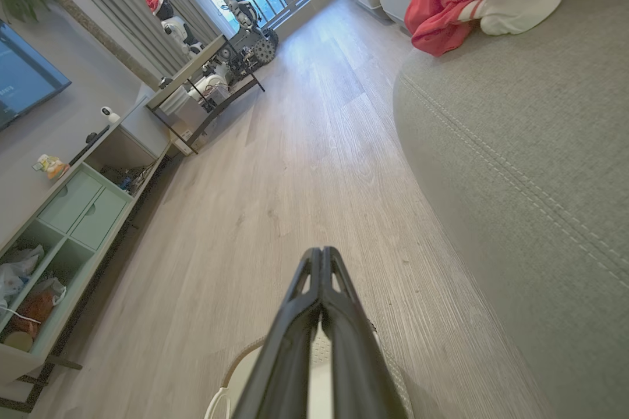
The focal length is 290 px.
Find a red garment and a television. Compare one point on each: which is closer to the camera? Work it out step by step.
Red garment: at (440, 32), depth ≈ 30.8 cm
Television: at (2, 77), depth ≈ 170.5 cm
Depths: 30.8 < 170.5
Answer: red garment
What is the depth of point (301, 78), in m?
1.916
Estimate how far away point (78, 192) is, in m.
1.492
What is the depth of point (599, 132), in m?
0.168
